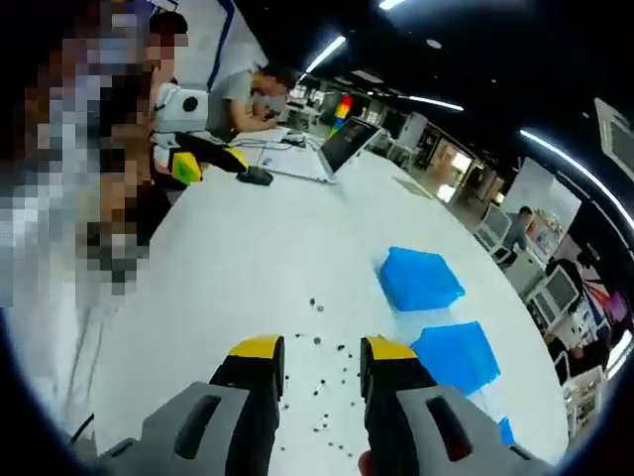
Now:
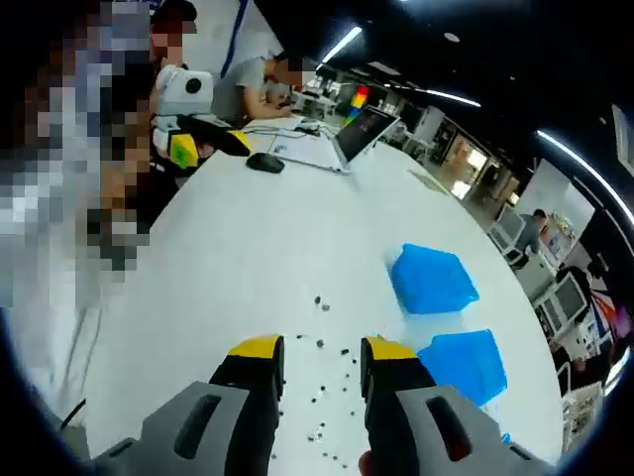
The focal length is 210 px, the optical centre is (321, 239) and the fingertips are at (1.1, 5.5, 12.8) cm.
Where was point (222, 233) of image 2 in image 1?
[219, 244]
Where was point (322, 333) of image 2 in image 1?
[318, 331]
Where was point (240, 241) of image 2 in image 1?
[236, 250]
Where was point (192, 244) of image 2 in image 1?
[191, 255]
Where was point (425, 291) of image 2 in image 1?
[413, 290]
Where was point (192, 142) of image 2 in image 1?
[194, 160]
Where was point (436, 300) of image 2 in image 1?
[424, 298]
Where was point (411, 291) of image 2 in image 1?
[399, 290]
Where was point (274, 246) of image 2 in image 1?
[268, 254]
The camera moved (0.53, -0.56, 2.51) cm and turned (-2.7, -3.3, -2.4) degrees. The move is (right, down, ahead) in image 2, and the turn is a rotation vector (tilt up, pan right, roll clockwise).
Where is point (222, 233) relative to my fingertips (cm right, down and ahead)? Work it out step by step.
Same point in image 1: (219, 244)
Lens distortion: too large to triangulate
Depth ≈ 31.0 cm
Right of the camera ≈ -15.9 cm
Down from the camera ≈ -1.0 cm
Offset = (right, down, depth) - fingertips = (-15.9, -1.0, 31.0) - (1.1, 5.5, 12.8) = (-17.0, -6.5, 18.2) cm
Between the fingers? no
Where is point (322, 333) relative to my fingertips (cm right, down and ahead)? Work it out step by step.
Same point in image 1: (318, 331)
Lens distortion: small
Without the rotation = (318, 331) rotated by (2.7, 3.3, 2.4) degrees = (326, 320)
Disparity in y = 320 - 333 = -13 px
Pixels from centre = 320 - 239 = 81 px
Depth = (focal length * move down - pixels from centre * move ahead) / disparity = (210 * (-0.56) - 81 * 2.51) / (-13) = (-117.6 - 203.31) / (-13) = -320.91 / (-13) = 24.7 cm
Right of the camera ≈ 0.1 cm
Down from the camera ≈ 11.8 cm
Offset = (right, down, depth) - fingertips = (0.1, 11.8, 24.7) - (1.1, 5.5, 12.8) = (-1.0, 6.3, 11.9) cm
Between the fingers? no
